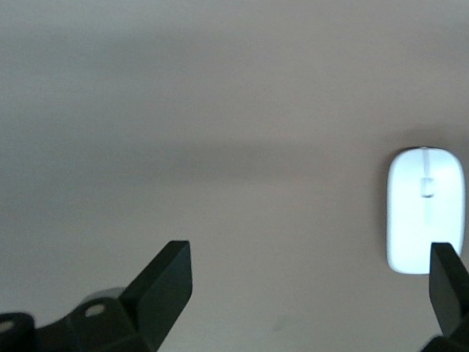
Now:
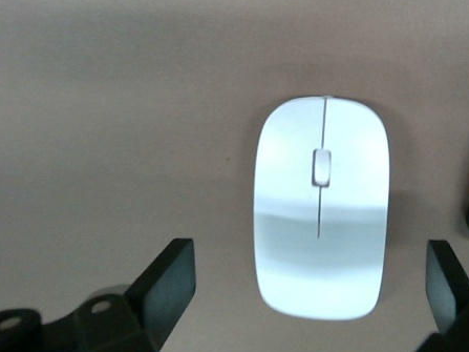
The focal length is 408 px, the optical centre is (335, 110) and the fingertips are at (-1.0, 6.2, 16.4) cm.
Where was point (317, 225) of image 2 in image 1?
[425, 219]
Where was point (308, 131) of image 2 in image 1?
[418, 168]
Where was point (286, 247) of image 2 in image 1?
[407, 232]
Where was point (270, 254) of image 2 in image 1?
[397, 237]
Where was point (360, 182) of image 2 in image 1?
[448, 193]
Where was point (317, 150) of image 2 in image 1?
[423, 178]
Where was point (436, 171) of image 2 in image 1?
out of view
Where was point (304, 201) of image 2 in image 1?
[417, 206]
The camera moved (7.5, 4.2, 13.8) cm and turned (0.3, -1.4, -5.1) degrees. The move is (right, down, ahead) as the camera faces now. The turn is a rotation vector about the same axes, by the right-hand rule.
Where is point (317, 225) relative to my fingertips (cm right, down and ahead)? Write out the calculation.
Same point in image 1: (425, 219)
Lens distortion: small
Without the rotation = (425, 219) rotated by (-0.3, 1.4, 5.1) degrees = (425, 230)
Disparity in x = 425 - 317 = 108 px
Pixels from centre = 425 - 335 = 90 px
Depth = (focal length × move right - pixels from centre × move ahead) / disparity = (408 × 7.5 - 90 × 13.8) / 108 = (3060 - 1242) / 108 = 1818 / 108 = 16.8 cm
Right of the camera = (x - centre x) × depth / focal length = (317 - 335) × 16.8 / 408 = -0.7 cm
Down from the camera = (y - centre y) × depth / focal length = (225 - 110) × 16.8 / 408 = 4.7 cm
Offset = (right, down, depth) - fingertips = (-0.7, 4.7, 16.8) - (-1.0, 6.2, 16.4) = (0.3, -1.5, 0.4) cm
Between the fingers? maybe
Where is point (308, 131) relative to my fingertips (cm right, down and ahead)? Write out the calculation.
Same point in image 1: (418, 168)
Lens distortion: small
Without the rotation = (418, 168) rotated by (-0.3, 1.4, 5.1) degrees = (423, 178)
Disparity in x = 423 - 308 = 115 px
Pixels from centre = 423 - 335 = 88 px
Depth = (focal length × move right - pixels from centre × move ahead) / disparity = (408 × 7.5 - 88 × 13.8) / 115 = (3060 - 1214.4) / 115 = 1845.6 / 115 = 16.0 cm
Right of the camera = (x - centre x) × depth / focal length = (308 - 335) × 16.0 / 408 = -1.1 cm
Down from the camera = (y - centre y) × depth / focal length = (131 - 110) × 16.0 / 408 = 0.8 cm
Offset = (right, down, depth) - fingertips = (-1.1, 0.8, 16.0) - (-1.0, 6.2, 16.4) = (-0.1, -5.4, -0.4) cm
Between the fingers? no
